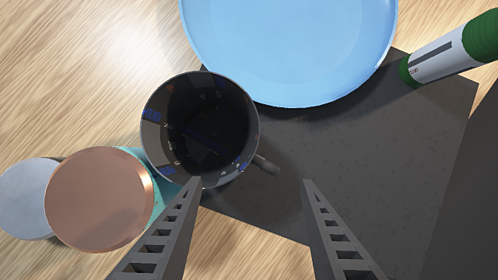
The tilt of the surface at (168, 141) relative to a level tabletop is 87 degrees.
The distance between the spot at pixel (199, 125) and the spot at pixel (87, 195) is 135 mm.
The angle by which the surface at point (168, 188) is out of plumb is 0 degrees.
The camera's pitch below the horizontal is 85 degrees.
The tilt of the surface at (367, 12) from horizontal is 23 degrees.
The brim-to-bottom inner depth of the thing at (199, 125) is 102 mm.
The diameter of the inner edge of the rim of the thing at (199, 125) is 85 mm.
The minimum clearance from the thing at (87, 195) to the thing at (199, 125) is 4 mm.
